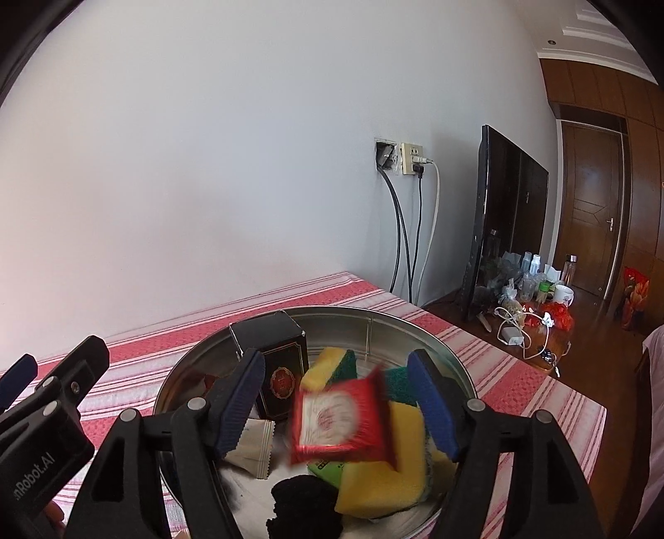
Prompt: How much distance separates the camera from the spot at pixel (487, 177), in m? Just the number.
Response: 0.501

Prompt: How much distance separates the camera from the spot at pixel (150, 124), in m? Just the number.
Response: 0.270

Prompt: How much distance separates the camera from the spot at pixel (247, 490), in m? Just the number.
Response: 0.147

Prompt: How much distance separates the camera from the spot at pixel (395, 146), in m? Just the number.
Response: 0.558

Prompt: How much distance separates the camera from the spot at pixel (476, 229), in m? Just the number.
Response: 0.582

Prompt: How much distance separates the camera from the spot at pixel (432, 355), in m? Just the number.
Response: 0.235

